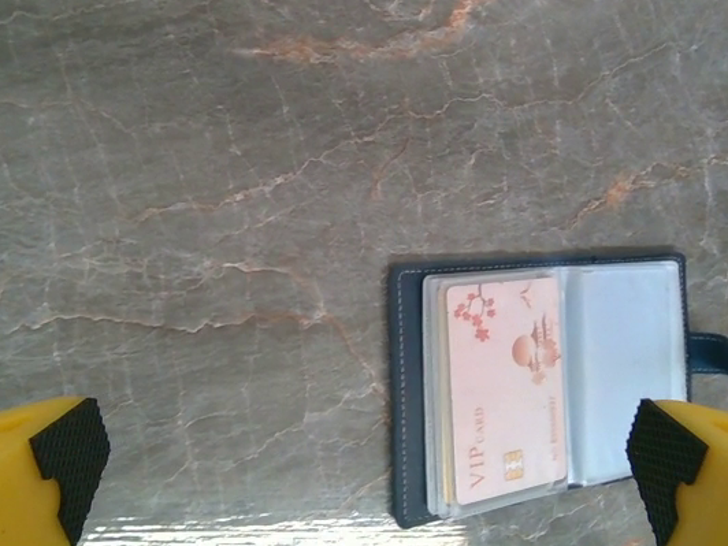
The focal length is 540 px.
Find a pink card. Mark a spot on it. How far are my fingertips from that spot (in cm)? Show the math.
Where the fingertips would meet: at (366, 425), depth: about 9.4 cm
Pink card: at (505, 346), depth: about 22.0 cm
Forward = object depth - fingertip depth = 22.0 - 9.4 = 12.6 cm
Right of the fingertips: about 5.8 cm
Down from the fingertips: about 1.5 cm
Total distance = sqrt(forward^2 + right^2 + down^2) = sqrt(12.6^2 + 5.8^2 + 1.5^2) = 14.0 cm
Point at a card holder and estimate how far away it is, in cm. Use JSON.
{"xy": [602, 279], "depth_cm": 24.1}
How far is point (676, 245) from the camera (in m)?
0.27
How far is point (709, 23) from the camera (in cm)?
28.3
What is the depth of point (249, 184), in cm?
19.8
